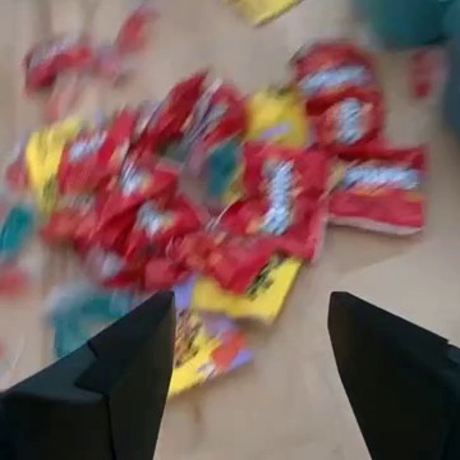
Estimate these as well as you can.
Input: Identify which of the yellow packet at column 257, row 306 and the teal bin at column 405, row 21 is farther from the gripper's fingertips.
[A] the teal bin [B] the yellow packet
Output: A
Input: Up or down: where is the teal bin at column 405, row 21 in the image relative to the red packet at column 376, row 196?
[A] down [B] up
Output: B
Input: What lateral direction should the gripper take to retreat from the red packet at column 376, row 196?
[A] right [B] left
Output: B
